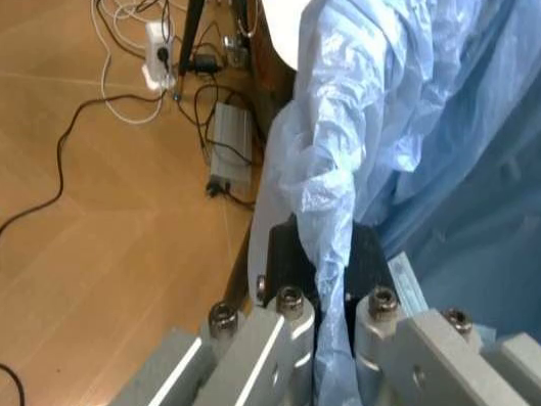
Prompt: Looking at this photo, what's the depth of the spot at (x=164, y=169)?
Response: Approximately 1092mm.

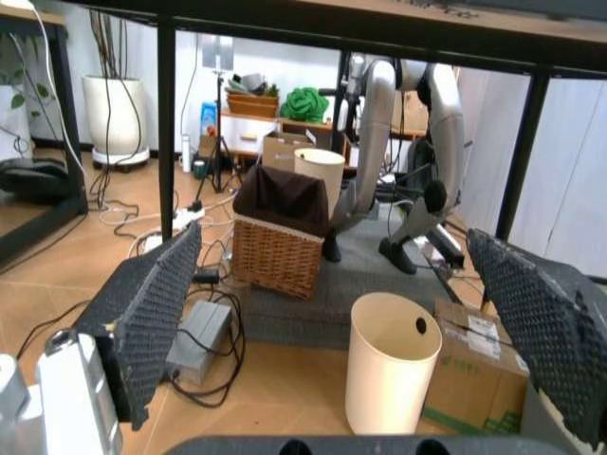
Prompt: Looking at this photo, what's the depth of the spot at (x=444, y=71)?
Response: Approximately 1094mm.

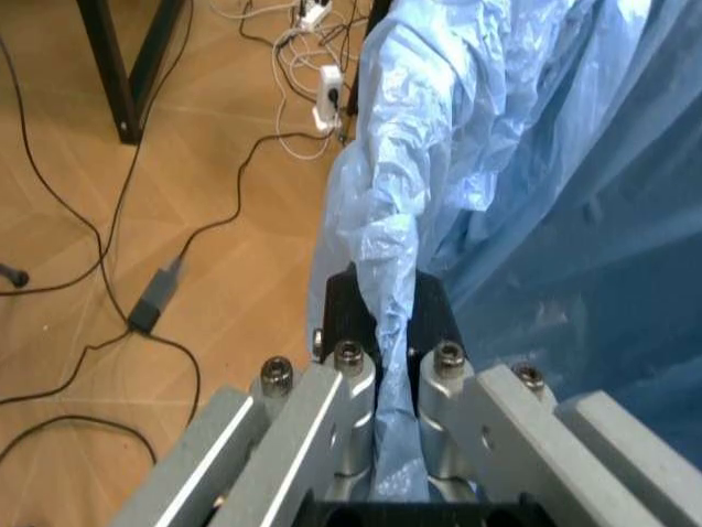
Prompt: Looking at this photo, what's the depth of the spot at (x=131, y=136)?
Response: Approximately 1120mm.

